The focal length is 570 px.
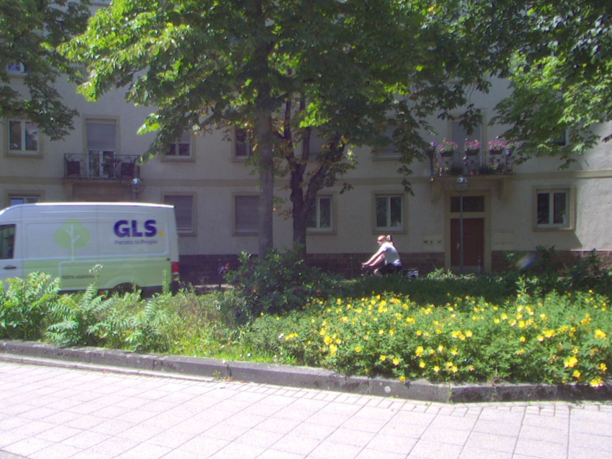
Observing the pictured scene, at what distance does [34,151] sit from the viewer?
21.5 metres

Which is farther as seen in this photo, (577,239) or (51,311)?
(577,239)

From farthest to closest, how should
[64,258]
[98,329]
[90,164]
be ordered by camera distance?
1. [90,164]
2. [64,258]
3. [98,329]

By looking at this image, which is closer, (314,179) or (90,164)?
(90,164)

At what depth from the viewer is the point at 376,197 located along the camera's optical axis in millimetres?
25243

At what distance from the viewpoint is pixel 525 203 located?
81.9ft

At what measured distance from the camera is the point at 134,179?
22.0m

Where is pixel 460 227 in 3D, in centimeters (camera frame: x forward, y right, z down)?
(2534, 634, -5)

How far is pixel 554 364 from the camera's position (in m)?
5.12

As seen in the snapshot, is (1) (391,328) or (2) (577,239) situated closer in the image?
(1) (391,328)

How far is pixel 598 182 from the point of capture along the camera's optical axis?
80.7ft

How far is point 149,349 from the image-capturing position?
6836 mm

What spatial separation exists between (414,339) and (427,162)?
20.3 metres

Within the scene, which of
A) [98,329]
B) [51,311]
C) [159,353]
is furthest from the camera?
[51,311]

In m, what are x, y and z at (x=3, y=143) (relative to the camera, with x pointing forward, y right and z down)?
(20.77, -11.71, -3.25)

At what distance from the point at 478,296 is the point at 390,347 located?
3.73 meters

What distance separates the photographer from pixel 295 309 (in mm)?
7632

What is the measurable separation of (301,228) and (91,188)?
8.70 metres

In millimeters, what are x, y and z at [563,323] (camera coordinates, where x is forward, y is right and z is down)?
(5712, 2355, 850)

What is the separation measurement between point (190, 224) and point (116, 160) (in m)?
4.04

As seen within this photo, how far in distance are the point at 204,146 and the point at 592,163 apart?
1543 centimetres

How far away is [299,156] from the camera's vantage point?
2479 centimetres

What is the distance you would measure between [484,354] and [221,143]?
2008cm
